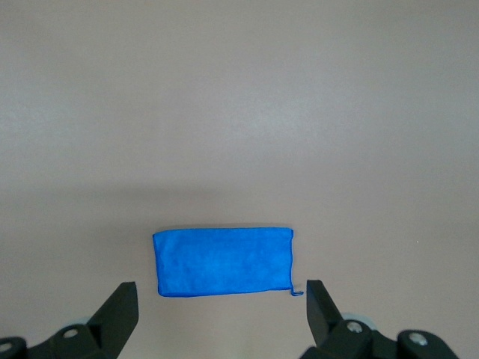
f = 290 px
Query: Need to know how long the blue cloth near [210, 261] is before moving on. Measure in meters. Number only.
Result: 0.294
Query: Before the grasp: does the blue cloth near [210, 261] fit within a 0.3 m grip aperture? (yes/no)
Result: Yes
